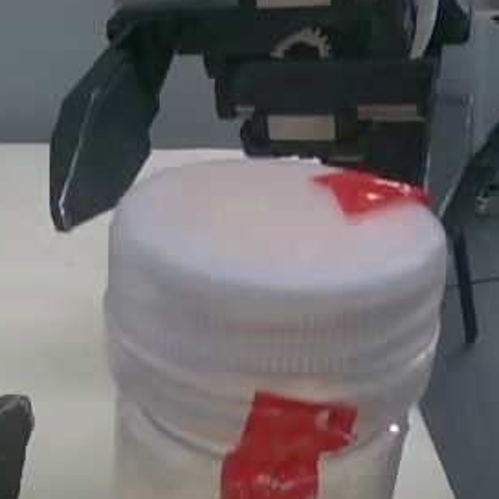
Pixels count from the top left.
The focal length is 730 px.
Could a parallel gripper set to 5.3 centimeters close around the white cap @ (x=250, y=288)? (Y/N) Y
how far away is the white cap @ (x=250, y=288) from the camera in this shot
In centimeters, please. That's 6.8 centimeters.
